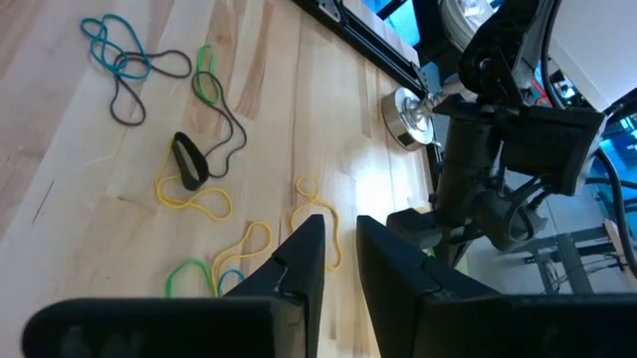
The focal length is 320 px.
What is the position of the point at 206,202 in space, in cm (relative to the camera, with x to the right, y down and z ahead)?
(-10.9, 2.5, 32.1)

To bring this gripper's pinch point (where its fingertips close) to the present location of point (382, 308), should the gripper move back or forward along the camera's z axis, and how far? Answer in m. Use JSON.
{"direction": "back", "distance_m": 0.029}

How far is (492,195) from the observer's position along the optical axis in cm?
33.3

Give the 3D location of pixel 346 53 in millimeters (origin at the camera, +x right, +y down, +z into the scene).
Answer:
(58, -237, 616)

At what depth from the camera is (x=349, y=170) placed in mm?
494

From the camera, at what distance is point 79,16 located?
30.1 centimetres

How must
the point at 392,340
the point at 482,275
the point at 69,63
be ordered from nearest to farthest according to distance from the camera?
the point at 392,340
the point at 69,63
the point at 482,275

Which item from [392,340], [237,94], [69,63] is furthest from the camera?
[237,94]

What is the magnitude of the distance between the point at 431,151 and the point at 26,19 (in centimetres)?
64.9

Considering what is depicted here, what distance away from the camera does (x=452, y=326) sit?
48mm

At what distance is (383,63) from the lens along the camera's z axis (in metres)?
0.68

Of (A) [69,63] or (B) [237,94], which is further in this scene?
(B) [237,94]

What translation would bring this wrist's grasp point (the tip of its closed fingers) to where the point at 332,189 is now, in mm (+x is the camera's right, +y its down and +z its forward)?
(13, -2, 343)

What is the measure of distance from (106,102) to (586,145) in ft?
1.38

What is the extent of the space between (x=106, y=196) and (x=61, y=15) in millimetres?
176

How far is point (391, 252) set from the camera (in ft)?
0.26

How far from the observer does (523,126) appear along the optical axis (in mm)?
300

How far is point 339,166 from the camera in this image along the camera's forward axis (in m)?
0.48

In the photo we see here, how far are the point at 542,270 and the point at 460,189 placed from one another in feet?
10.24

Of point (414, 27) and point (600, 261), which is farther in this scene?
point (600, 261)

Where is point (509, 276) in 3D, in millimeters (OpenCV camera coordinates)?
(1667, 859, 2771)

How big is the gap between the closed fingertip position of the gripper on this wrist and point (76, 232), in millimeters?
236

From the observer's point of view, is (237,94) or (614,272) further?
(614,272)

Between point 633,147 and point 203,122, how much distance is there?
5275 mm

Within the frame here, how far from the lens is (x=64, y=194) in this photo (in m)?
0.25

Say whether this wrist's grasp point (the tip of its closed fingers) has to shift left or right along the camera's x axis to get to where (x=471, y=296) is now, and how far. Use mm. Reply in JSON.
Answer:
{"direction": "right", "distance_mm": 17}

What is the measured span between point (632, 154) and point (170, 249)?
5321 millimetres
